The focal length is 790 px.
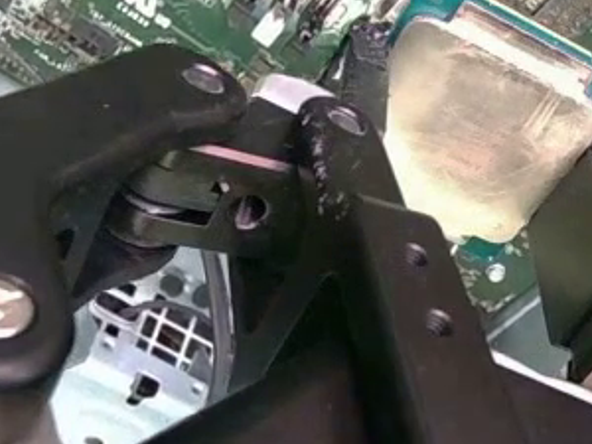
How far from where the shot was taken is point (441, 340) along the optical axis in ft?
0.25

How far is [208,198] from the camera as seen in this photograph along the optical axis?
106mm

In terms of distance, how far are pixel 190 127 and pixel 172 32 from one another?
176 millimetres

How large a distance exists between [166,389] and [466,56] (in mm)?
162

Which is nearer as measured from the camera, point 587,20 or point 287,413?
point 287,413

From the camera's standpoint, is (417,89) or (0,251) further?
(417,89)

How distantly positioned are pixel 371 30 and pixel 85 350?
0.506 ft

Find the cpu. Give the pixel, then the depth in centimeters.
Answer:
(486, 121), 14.1 centimeters

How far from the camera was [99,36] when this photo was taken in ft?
0.89

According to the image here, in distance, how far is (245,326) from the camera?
10.8 cm

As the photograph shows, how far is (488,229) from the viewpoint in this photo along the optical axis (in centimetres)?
15.7

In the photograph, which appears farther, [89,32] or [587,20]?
[89,32]

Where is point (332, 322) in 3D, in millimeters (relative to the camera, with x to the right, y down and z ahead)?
(4, 12, 92)

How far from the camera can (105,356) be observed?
251 millimetres

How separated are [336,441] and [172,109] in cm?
4.7

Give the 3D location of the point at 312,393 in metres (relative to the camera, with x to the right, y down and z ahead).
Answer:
(0.002, 0.016, 0.074)

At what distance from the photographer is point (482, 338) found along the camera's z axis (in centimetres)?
7.9

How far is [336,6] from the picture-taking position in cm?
24.8
